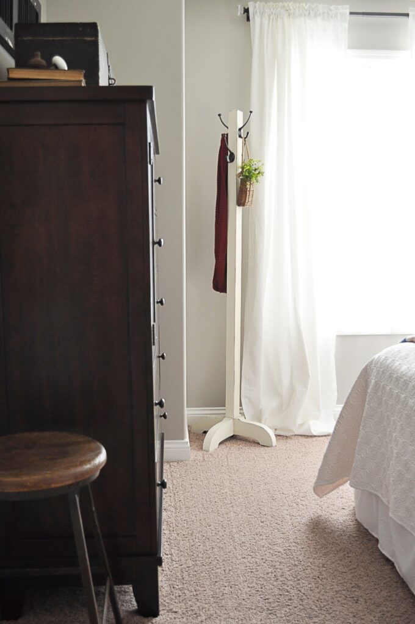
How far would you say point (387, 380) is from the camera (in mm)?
2168

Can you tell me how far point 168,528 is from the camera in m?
2.41

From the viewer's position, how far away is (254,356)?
366cm

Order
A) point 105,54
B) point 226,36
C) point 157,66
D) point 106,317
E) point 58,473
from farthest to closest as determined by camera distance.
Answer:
point 226,36 > point 157,66 > point 105,54 > point 106,317 > point 58,473

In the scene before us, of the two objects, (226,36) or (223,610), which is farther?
(226,36)

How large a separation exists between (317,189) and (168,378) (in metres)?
1.49

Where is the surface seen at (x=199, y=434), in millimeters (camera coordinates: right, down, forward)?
(-45, 730, 3629)

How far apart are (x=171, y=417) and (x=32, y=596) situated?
1.31 metres

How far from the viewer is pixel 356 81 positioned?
377cm

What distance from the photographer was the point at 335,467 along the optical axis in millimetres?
2426

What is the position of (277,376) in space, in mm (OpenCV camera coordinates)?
(425, 396, 3721)

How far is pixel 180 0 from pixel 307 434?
2449 mm

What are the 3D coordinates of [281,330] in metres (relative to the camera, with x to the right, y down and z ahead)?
(0.45, 0.11, 3.70)

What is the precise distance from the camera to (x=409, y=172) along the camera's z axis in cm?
382

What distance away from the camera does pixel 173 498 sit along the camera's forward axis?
8.85 feet

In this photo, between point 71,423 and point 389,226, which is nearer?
point 71,423

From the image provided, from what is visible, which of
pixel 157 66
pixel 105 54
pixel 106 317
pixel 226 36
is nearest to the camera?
pixel 106 317

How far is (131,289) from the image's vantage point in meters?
1.70

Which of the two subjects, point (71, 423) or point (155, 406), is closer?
point (71, 423)

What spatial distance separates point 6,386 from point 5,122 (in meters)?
0.72

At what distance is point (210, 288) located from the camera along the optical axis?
12.3ft

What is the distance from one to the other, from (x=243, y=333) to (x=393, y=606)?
2143mm

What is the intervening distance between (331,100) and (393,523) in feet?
8.34
